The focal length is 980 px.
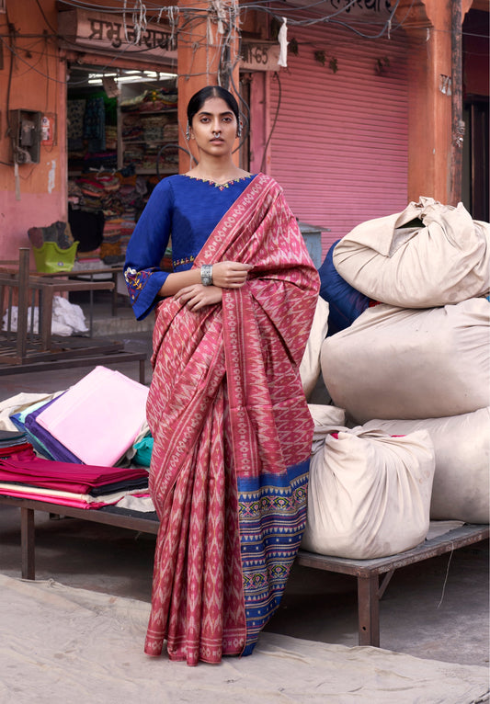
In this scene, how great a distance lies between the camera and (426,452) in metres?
3.28

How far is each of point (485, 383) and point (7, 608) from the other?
1.92m

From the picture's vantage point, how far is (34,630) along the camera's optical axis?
314 cm

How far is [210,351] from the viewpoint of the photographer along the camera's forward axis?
301 centimetres

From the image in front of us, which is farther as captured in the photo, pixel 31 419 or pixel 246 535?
pixel 31 419

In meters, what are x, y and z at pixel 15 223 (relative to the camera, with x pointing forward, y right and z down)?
(9.50, -2.22, -1.24)

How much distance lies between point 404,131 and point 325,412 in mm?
11068

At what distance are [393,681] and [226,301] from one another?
1.20 m

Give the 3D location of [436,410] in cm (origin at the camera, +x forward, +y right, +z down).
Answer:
(384, 75, 23)

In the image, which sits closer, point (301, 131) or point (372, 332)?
point (372, 332)

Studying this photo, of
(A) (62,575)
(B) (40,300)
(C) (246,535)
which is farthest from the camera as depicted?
(B) (40,300)

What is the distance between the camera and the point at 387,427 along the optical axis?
393cm

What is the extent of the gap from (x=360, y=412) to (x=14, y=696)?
1.91m

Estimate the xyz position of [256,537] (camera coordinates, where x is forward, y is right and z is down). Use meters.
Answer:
(2.96, 0.03, 0.56)

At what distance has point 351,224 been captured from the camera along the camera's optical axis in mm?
13336

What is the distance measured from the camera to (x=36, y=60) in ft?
31.0

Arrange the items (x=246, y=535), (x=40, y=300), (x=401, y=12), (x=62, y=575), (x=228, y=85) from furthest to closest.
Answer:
(x=401, y=12), (x=228, y=85), (x=40, y=300), (x=62, y=575), (x=246, y=535)

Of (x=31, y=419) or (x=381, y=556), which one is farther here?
(x=31, y=419)

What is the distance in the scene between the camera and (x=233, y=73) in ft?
26.6

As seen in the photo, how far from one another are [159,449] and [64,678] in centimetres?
73

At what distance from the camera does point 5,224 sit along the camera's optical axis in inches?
370

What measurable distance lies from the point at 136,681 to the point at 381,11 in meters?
11.2

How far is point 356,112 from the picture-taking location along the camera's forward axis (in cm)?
1324
